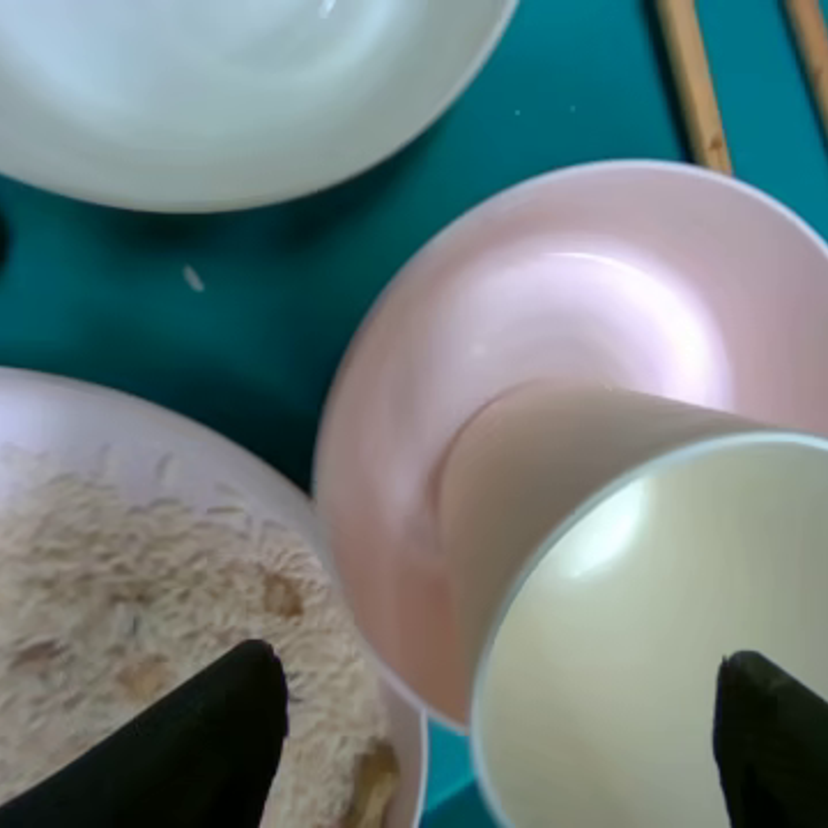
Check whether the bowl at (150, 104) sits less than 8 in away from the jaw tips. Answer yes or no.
yes
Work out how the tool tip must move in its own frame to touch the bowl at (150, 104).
left by 2.6 in; up by 2.5 in; forward by 3.3 in
